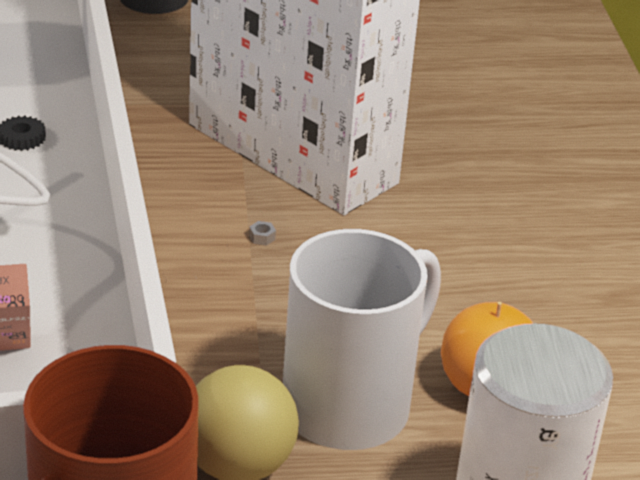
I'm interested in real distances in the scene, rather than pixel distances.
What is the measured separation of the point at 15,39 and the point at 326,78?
0.332m

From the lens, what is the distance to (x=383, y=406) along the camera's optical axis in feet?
3.118

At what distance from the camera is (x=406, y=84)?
1.136 m

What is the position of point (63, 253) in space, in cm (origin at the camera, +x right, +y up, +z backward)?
(-17.3, -0.9, -109.3)

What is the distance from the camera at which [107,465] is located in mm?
786

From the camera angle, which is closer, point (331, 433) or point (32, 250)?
point (331, 433)

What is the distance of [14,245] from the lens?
1097 mm

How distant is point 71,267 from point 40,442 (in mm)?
299

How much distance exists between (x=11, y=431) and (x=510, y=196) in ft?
1.494

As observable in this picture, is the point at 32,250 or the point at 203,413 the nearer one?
the point at 203,413

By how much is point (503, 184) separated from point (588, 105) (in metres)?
0.142

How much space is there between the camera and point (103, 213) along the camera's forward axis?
44.59 inches

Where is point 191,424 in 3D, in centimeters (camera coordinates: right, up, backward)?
(-6.4, -9.2, -81.0)

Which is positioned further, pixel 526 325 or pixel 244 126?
pixel 244 126

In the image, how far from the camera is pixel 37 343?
1018 millimetres

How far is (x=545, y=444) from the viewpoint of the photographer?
2.804ft

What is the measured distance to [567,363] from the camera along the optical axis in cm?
87.1

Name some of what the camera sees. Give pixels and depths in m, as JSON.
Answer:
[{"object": "gear", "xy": [22, 133], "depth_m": 1.190}, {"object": "mug", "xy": [352, 349], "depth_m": 0.917}]
